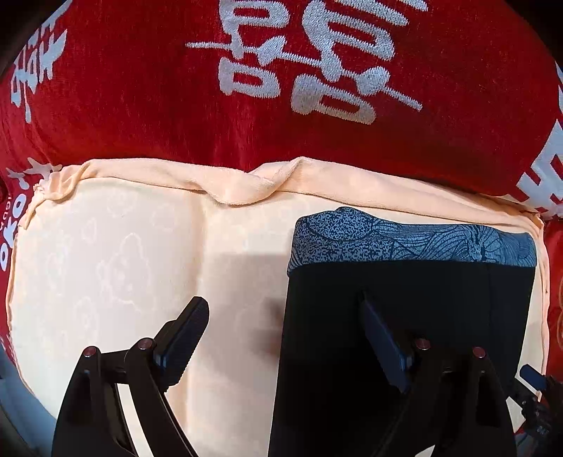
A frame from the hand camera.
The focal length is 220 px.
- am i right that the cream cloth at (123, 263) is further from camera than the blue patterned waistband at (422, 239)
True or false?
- True.
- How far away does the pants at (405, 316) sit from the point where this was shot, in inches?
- 4.2 in.
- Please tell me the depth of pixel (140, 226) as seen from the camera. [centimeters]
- 19.9 cm.
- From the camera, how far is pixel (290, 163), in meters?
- 0.197 m.
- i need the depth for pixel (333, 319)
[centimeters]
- 11.2 cm.
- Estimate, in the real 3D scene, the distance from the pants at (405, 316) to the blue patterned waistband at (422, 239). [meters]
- 0.053 m.
